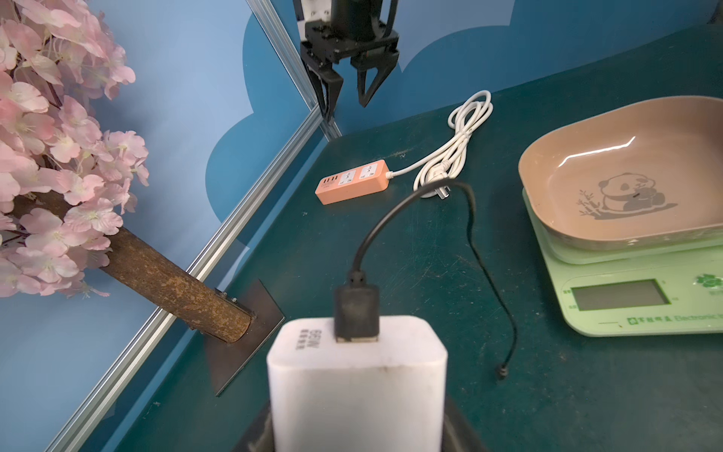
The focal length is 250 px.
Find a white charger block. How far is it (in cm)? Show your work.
Pixel: (359, 382)
Edge pixels: (268, 383), (445, 383)
Size in pixels = 445 − 268 = 177 px
Actual size ≈ 4.6 cm
Distance = focal length × actual size / size in pixels = 250 × 4.6 / 177 = 6.5 cm
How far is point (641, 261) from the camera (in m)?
0.205
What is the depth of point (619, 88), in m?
0.340
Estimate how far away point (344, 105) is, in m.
0.670
